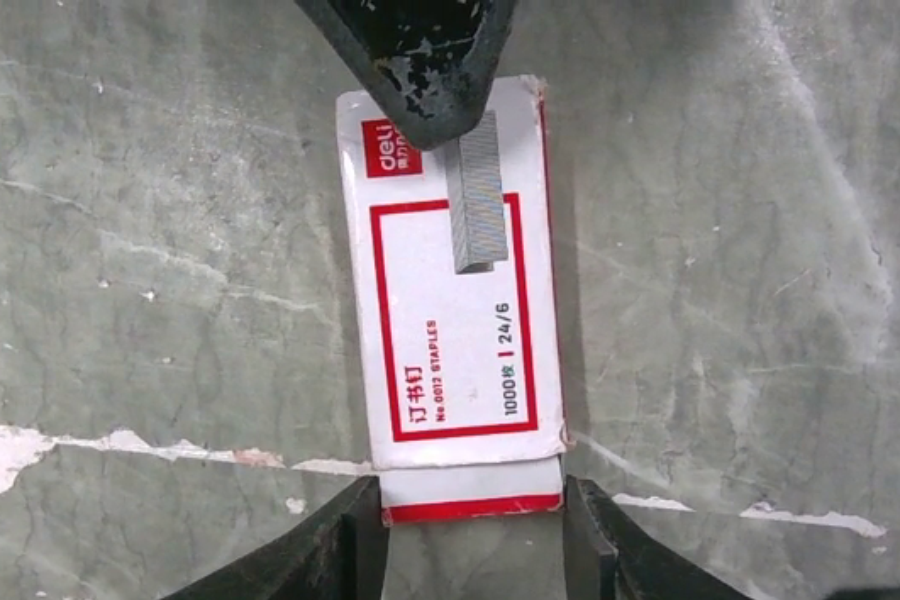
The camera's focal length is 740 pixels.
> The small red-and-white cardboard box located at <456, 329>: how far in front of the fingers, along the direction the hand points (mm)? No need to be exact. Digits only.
15
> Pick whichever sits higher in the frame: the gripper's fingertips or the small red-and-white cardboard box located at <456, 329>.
the small red-and-white cardboard box located at <456, 329>
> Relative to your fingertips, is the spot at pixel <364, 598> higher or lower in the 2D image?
lower
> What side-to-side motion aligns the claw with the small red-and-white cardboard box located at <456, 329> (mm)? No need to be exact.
3 left
